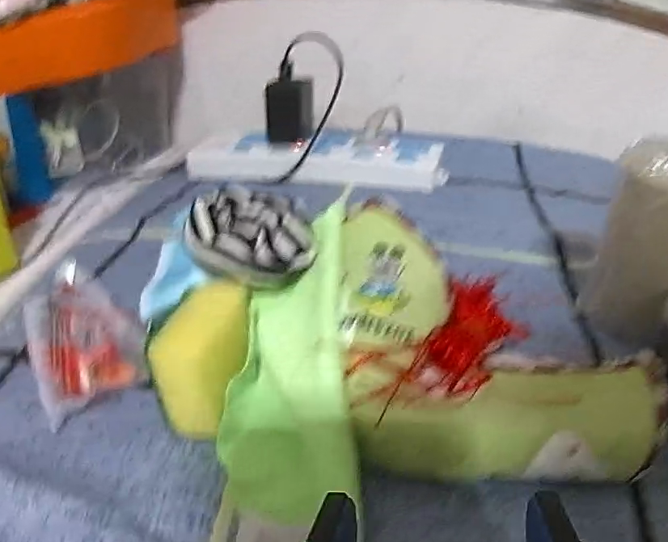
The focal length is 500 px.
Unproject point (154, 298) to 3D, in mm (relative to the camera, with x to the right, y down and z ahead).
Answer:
(-95, 11, 252)

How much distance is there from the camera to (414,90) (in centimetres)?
57.6

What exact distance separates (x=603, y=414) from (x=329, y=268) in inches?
5.33

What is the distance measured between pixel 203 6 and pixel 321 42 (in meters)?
0.171

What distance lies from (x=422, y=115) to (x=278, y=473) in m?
0.502

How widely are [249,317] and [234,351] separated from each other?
1.8cm

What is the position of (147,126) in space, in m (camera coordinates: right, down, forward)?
(-0.243, -0.193, 0.596)

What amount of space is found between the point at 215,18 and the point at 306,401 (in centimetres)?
57.3

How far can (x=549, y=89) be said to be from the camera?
1.747 feet

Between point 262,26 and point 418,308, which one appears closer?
point 418,308

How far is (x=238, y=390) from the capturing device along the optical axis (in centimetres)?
21.2

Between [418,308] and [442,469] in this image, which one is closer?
[442,469]

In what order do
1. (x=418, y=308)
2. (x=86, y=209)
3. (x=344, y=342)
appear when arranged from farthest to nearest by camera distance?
(x=86, y=209) → (x=418, y=308) → (x=344, y=342)

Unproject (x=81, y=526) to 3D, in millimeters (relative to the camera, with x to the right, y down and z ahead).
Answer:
(-109, 94, 166)

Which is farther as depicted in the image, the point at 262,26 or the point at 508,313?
the point at 262,26

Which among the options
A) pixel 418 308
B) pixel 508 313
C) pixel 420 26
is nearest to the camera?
pixel 418 308

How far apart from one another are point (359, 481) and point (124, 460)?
0.110 metres

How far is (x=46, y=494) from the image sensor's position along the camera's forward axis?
178 millimetres

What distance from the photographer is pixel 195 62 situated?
0.616m

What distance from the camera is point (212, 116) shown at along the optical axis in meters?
0.647

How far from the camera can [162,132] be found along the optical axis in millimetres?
634

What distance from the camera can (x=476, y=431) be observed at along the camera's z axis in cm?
17.3

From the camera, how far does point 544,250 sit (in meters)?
0.343
